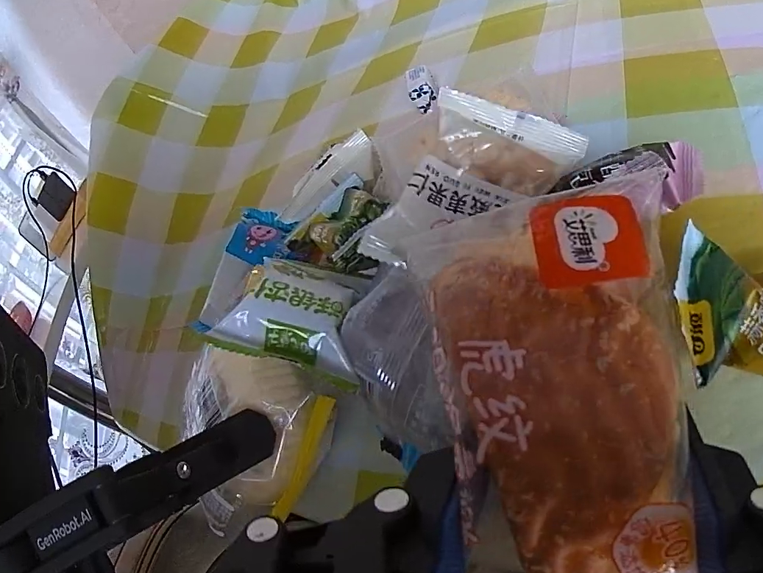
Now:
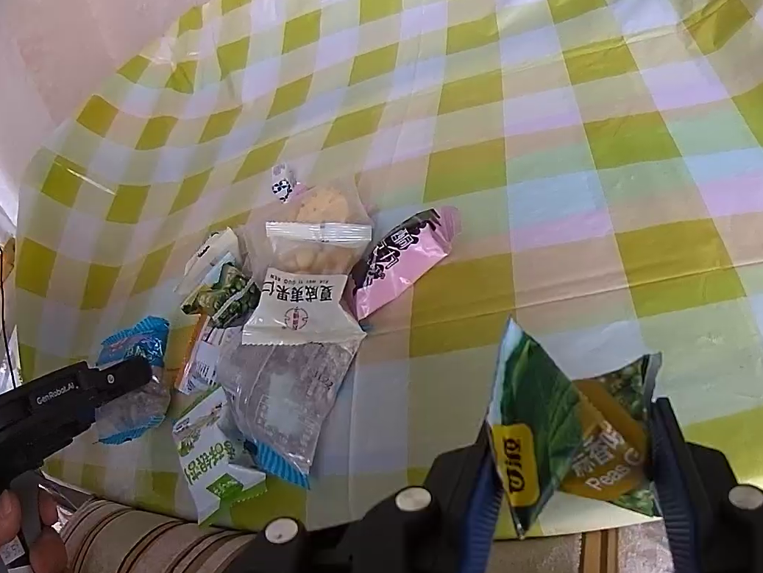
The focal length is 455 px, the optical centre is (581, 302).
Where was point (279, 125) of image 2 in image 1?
[408, 31]
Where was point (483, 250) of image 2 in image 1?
[723, 187]
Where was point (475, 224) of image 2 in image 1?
[705, 151]
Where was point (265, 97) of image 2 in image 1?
[387, 4]
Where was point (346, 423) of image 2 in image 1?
hidden
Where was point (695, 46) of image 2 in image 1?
out of view
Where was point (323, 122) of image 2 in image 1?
[466, 25]
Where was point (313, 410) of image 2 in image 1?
hidden
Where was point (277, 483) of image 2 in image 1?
hidden
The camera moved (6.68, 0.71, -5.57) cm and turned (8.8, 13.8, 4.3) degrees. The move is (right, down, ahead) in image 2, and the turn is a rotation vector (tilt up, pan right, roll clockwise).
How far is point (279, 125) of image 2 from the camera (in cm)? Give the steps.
In image 1: (408, 31)
Lens distortion: too large to triangulate
Depth ≈ 38.6 cm
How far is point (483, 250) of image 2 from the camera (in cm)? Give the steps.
In image 1: (723, 187)
Lens distortion: too large to triangulate
Depth ≈ 25.1 cm
